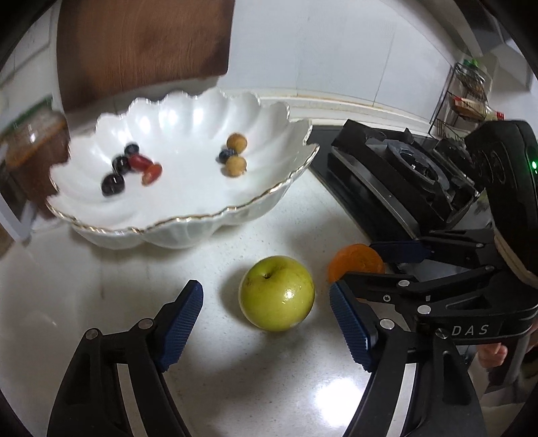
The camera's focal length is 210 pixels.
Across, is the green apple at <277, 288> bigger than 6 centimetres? No.
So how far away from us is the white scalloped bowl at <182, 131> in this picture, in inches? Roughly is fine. 11 inches.
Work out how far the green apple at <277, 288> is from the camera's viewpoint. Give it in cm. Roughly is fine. 11 centimetres.
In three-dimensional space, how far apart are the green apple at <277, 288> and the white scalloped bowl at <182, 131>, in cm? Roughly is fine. 27 centimetres.
